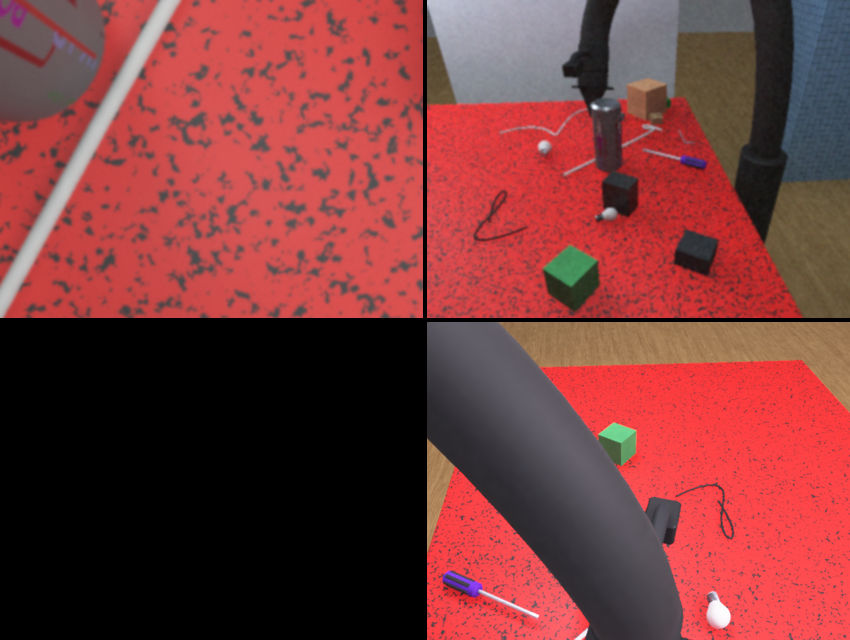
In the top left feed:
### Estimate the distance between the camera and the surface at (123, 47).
167 millimeters

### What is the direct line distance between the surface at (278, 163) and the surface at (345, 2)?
54 millimeters

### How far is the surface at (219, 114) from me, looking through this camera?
162 millimeters

